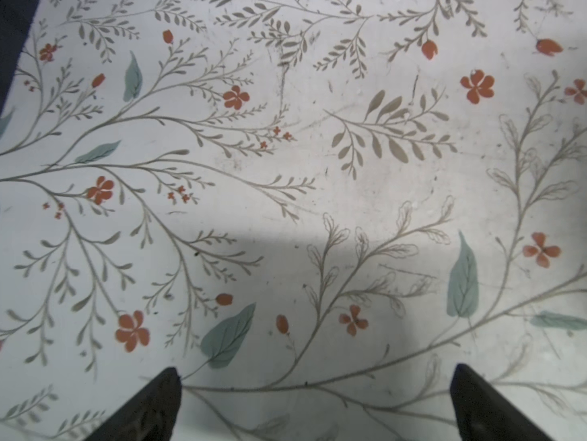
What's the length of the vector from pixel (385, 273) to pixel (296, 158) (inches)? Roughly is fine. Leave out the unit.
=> 3
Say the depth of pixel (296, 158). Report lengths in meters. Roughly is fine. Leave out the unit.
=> 0.14
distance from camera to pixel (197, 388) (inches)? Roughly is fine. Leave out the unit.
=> 5
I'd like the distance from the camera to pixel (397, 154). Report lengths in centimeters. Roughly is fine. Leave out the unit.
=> 13
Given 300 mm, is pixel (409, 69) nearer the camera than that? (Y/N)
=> Y
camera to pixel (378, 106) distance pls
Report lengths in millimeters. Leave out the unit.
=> 140
